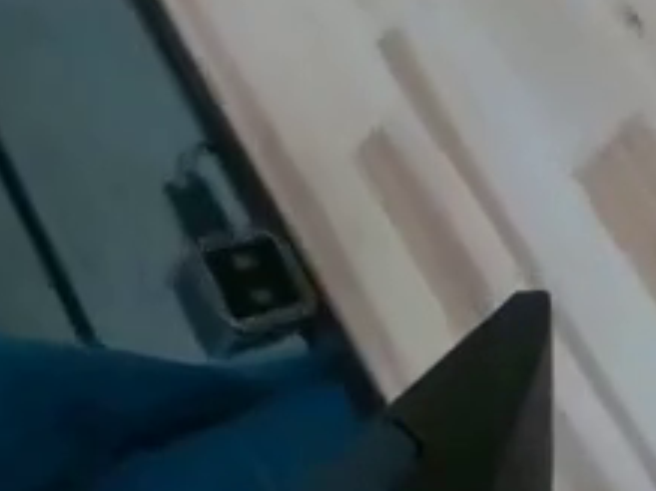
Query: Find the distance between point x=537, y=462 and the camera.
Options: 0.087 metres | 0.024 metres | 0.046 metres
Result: 0.087 metres
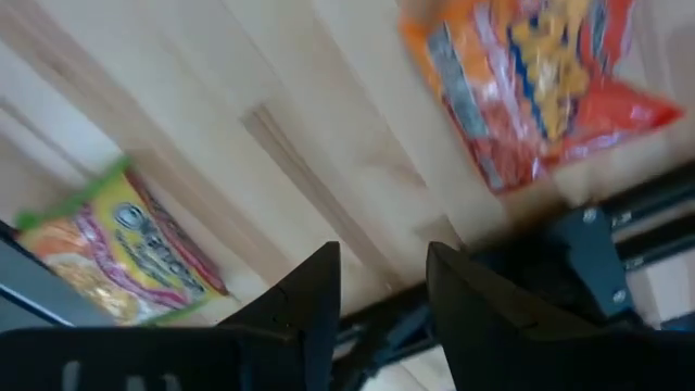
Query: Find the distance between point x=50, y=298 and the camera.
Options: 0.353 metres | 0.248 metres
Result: 0.353 metres
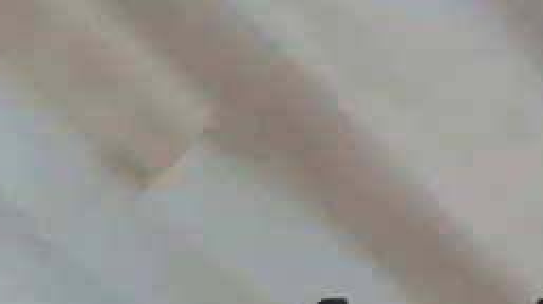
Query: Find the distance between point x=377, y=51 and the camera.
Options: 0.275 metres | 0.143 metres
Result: 0.275 metres
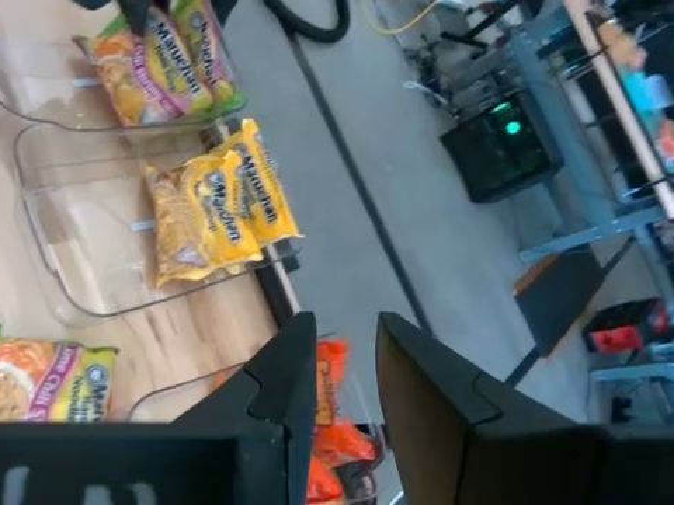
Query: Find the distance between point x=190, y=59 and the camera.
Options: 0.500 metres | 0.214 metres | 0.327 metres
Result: 0.500 metres
